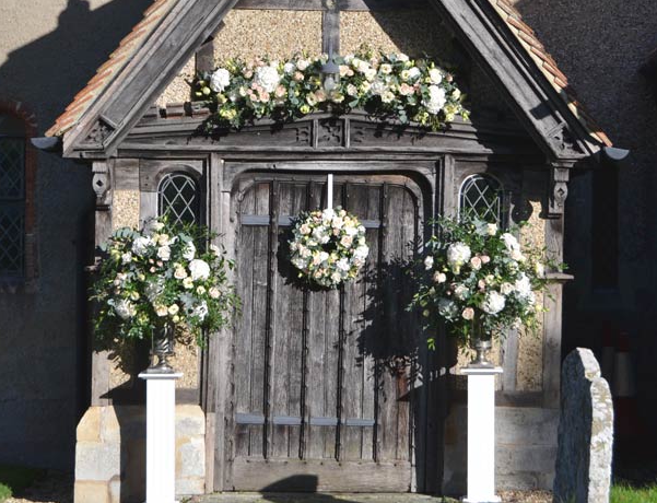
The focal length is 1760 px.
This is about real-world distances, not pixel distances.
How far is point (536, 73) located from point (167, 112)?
119 inches

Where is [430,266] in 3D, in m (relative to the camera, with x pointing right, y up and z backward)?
(0.80, -0.12, -13.84)

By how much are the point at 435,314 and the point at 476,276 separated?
24.7 inches

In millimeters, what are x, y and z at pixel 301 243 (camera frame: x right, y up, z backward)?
(-222, 67, -14306)

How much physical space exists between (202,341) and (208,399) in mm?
509

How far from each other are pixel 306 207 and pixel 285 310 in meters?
0.88

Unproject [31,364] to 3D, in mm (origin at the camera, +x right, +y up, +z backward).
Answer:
(-3001, -1142, -17785)

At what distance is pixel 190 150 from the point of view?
1440 cm

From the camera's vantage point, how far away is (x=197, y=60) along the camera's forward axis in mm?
14450

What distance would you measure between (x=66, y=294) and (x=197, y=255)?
3.98 metres

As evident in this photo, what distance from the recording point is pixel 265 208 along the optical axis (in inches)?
579

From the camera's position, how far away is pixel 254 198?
1471 centimetres

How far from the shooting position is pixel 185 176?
14.6m

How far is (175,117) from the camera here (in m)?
14.4

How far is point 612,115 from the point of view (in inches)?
695

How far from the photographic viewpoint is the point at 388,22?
14464 millimetres

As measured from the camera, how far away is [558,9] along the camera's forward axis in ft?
58.2

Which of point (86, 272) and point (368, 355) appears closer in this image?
point (368, 355)

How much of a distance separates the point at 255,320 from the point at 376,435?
4.57 ft

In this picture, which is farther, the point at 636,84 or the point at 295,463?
the point at 636,84

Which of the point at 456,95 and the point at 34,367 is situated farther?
the point at 34,367
